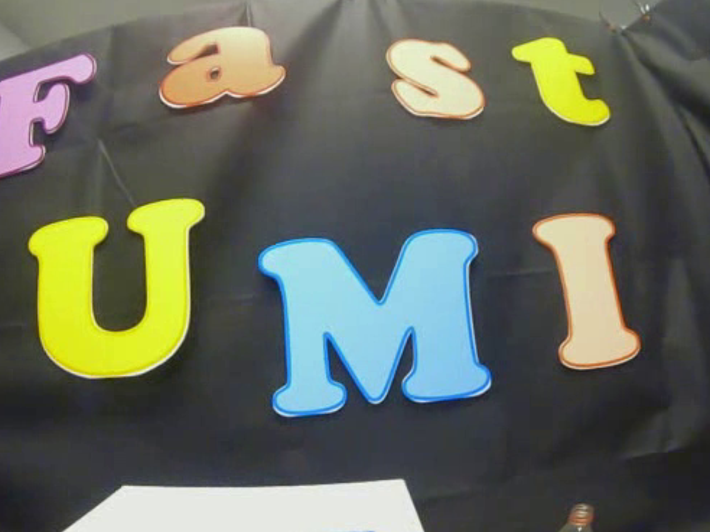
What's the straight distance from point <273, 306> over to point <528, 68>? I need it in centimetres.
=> 77.5 cm
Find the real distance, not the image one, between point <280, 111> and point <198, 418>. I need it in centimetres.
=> 59.6 cm
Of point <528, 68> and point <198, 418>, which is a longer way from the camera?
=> point <528, 68>
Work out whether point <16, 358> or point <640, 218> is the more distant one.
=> point <640, 218>
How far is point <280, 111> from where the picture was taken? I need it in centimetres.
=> 76.4 cm
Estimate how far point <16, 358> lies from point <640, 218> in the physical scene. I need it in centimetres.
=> 116.5 cm
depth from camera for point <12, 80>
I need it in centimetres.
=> 72.5 cm
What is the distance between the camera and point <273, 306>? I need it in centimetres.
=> 68.4 cm
